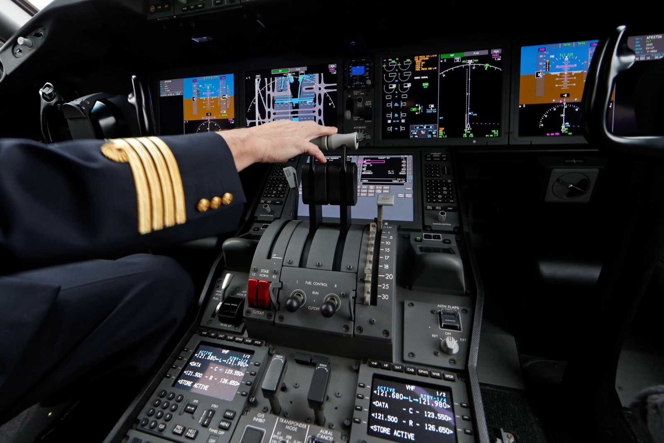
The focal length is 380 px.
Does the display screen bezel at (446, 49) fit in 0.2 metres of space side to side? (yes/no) No.
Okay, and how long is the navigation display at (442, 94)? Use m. Approx. 0.315 metres.
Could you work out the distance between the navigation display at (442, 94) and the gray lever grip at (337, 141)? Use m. Approx. 0.465 metres.
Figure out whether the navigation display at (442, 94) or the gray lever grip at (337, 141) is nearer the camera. The gray lever grip.
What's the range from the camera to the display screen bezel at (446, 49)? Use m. Approx. 0.987 metres.
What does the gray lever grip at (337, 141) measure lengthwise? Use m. Approx. 0.084 metres.
